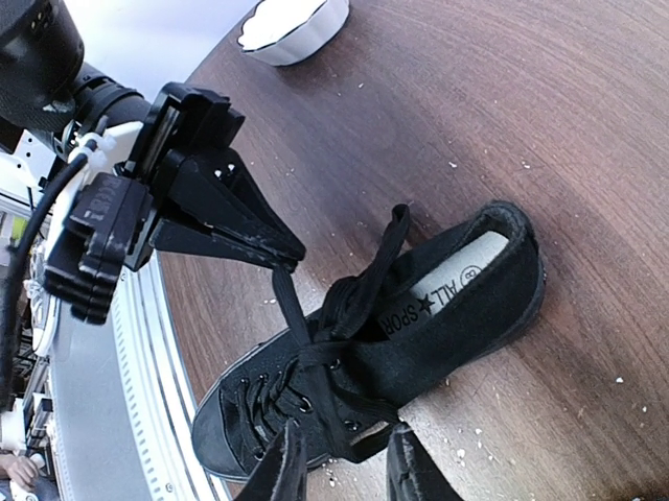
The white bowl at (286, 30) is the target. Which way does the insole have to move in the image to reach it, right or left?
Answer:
Left.
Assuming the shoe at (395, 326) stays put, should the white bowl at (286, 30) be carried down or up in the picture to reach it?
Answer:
Down.
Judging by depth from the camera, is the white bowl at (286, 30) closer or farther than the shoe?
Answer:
Farther.
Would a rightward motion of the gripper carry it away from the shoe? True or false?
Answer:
False.
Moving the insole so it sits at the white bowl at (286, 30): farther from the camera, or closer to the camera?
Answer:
Farther.
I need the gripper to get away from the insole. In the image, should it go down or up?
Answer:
Down.
